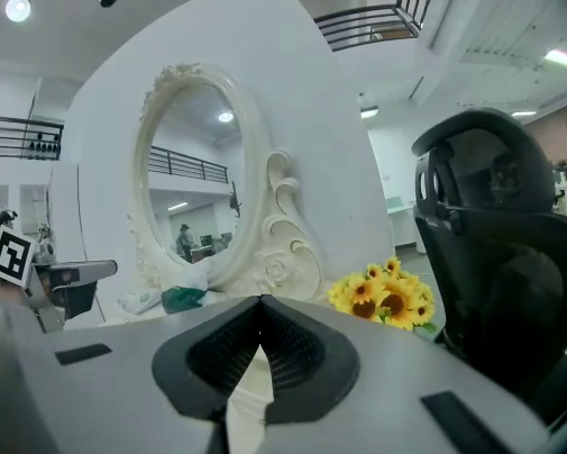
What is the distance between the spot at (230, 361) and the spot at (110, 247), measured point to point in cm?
The 3D distance between the spot at (230, 361) and the spot at (110, 247) comes to 89.6 centimeters.
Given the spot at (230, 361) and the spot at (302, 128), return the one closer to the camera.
Comparing the spot at (230, 361) with the spot at (302, 128), the nearer to the camera is the spot at (230, 361).
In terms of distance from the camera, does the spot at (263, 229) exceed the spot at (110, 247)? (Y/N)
N
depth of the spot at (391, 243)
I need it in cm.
Seen from the camera, the spot at (391, 243) lies at a depth of 32.6 centimeters.
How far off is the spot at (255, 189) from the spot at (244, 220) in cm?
A string stretched from the spot at (244, 220) to the spot at (255, 189) would measure 7.0 centimeters.
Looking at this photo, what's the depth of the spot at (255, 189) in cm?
From the viewpoint of this photo, the spot at (255, 189) is 32.8 centimeters away.
